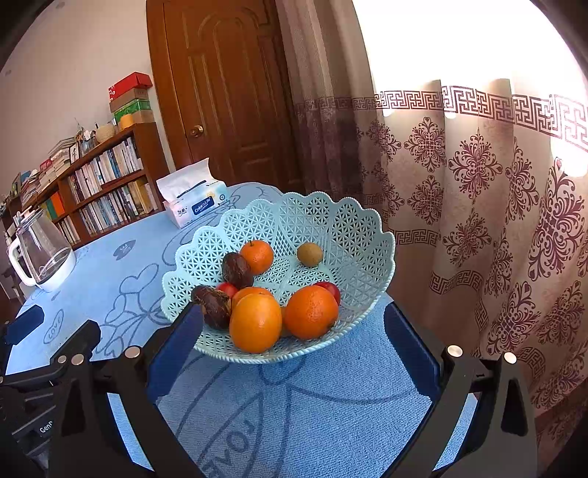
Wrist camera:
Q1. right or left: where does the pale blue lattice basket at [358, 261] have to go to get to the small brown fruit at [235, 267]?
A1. Left

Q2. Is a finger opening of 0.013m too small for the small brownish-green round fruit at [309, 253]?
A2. Yes

